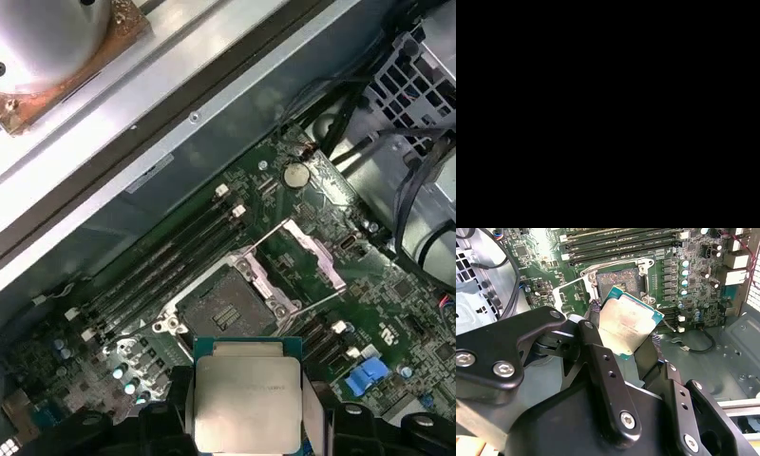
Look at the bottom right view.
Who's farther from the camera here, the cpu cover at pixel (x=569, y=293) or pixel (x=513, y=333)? the cpu cover at pixel (x=569, y=293)
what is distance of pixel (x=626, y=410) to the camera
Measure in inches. 2.5 in
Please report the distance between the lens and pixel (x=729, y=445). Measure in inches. 3.1 in
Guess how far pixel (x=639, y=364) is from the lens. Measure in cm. 14.6 cm
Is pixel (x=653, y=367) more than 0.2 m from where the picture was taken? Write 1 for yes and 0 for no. 0
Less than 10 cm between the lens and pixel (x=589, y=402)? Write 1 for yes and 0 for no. 1
